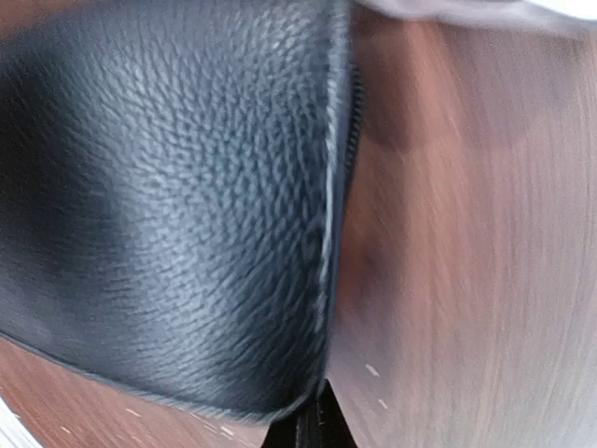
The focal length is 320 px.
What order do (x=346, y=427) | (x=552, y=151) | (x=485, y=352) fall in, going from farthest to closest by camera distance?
(x=485, y=352), (x=552, y=151), (x=346, y=427)

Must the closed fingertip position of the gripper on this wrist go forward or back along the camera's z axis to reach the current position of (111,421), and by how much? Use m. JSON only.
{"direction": "forward", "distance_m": 0.037}

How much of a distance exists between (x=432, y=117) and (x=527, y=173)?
41 millimetres

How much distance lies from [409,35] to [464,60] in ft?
0.062

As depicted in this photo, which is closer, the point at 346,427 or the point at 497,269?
the point at 346,427

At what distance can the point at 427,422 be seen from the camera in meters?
0.121

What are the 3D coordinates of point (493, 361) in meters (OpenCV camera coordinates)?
(0.083, 0.060, 0.111)

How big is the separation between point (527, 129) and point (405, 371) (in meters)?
0.100

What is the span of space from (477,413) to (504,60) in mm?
154

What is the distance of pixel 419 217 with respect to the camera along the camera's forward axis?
0.094 metres

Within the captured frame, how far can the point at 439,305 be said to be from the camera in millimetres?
102

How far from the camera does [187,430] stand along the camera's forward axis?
0.126m

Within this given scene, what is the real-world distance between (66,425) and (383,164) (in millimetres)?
238

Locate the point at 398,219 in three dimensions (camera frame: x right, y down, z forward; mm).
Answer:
(29, -1, 94)

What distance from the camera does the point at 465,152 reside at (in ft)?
0.287

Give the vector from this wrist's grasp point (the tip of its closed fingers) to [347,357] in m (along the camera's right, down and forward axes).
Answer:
(0.015, -0.004, 0.017)

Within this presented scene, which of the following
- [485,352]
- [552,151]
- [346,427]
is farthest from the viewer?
[485,352]

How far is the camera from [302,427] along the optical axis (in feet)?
0.218

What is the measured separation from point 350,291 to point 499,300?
6.0 centimetres

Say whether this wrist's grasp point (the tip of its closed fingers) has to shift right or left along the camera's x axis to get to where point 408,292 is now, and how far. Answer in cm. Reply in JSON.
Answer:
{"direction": "right", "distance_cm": 3.4}

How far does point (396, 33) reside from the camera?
0.257ft

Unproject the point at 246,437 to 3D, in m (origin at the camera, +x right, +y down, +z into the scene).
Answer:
(-0.027, 0.102, 0.125)

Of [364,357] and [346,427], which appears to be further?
[364,357]

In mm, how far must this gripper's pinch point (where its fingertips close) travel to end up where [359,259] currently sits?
46

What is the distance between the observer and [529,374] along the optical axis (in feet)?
0.375

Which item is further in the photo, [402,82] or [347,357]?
[347,357]

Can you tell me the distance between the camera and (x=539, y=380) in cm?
11.6
